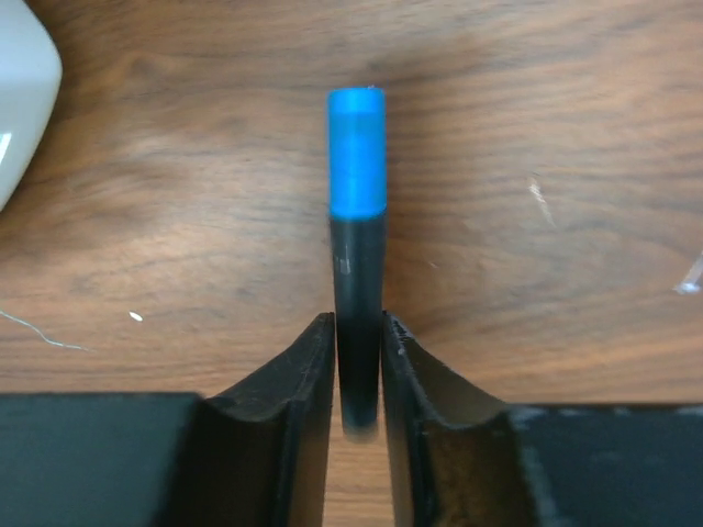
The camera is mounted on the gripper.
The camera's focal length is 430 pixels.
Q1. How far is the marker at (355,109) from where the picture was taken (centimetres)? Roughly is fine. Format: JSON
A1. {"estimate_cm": 9}

